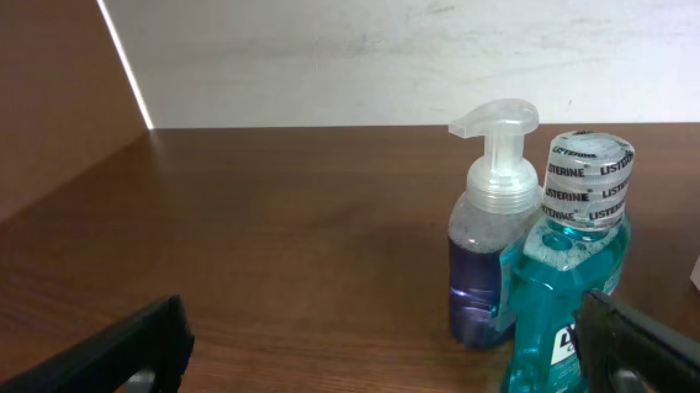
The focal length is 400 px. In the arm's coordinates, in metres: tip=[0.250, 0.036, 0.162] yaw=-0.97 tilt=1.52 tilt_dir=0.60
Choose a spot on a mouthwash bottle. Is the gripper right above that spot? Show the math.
Mouthwash bottle: at (569, 263)
Spot straight below the gripper: below the image
Gap right in the image ~ 0.072 m
Gap up in the image ~ 0.057 m
Image right, in the arm's axes = (cos(yaw), sin(yaw)) = (cos(-0.97), sin(-0.97)) = (0.565, -0.825)
Image up, in the arm's axes = (-sin(yaw), cos(yaw)) = (0.825, 0.565)
Move = gap right * image right + gap up * image up = 0.072 * (0.565, -0.825) + 0.057 * (0.825, 0.565) = (0.088, -0.027) m
New position = tip + move = (0.250, 0.036) + (0.088, -0.027) = (0.338, 0.009) m
Distance to move = sqrt(0.088**2 + (-0.027)**2) = 0.092 m
Lined up (within 0.02 m)? 0.092 >= 0.02, so no
